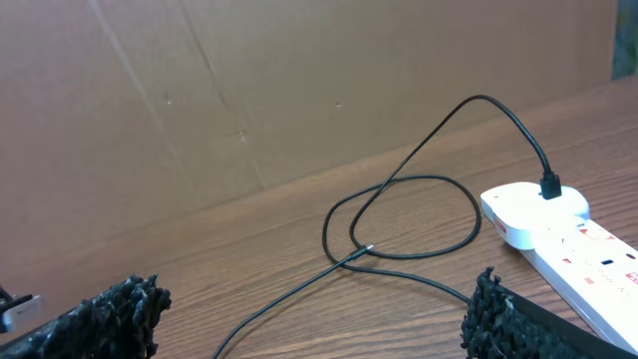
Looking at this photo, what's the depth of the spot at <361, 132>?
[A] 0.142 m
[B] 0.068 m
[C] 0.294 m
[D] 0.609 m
[D] 0.609 m
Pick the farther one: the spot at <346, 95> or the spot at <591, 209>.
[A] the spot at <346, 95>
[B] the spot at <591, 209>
[A] the spot at <346, 95>
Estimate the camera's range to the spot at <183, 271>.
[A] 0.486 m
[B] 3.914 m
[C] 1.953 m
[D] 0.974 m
[A] 0.486 m
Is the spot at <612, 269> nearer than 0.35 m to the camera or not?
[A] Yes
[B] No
[A] Yes
